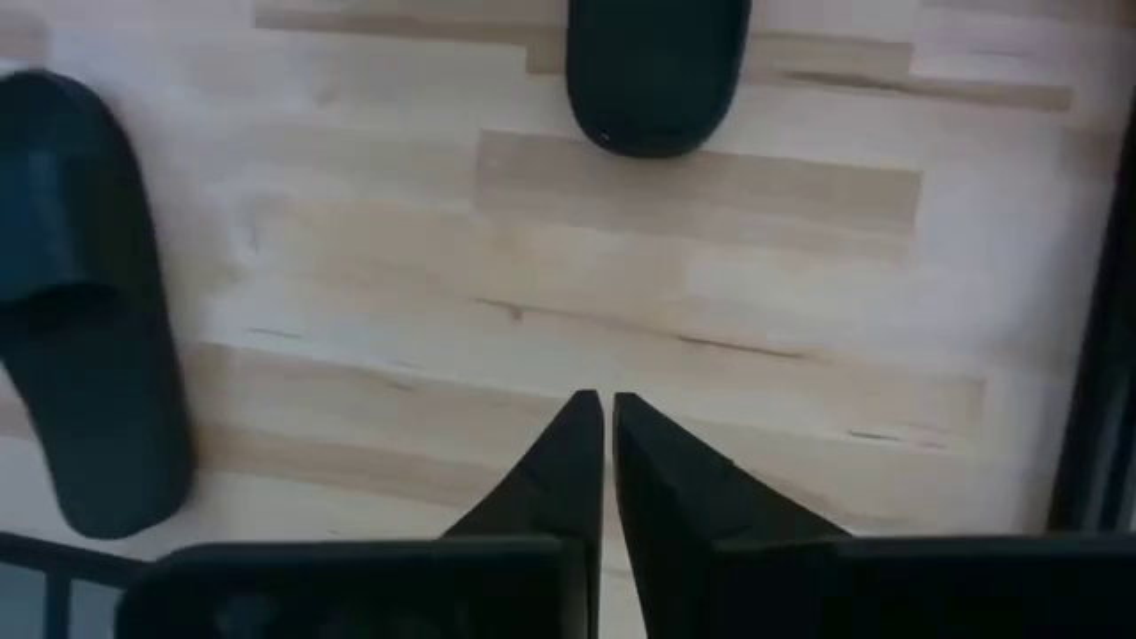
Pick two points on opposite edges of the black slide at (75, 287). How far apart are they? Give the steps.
True size: about 26.0 cm
Edges: (35, 71), (122, 535)
Size in pixels = sqrt((122 - 35)^2 + (535 - 71)^2) = 472 px
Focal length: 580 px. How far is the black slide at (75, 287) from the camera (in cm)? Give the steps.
Distance = focal length * true size / size in pixels = 580 * 26.0 / 472 = 31.9 cm
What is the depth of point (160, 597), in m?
0.036
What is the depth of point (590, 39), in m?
0.279
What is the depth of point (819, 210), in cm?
28.4
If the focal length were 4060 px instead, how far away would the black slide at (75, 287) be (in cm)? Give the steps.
Distance = focal length * true size / size in pixels = 4060 * 26.0 / 472 = 223.6 cm
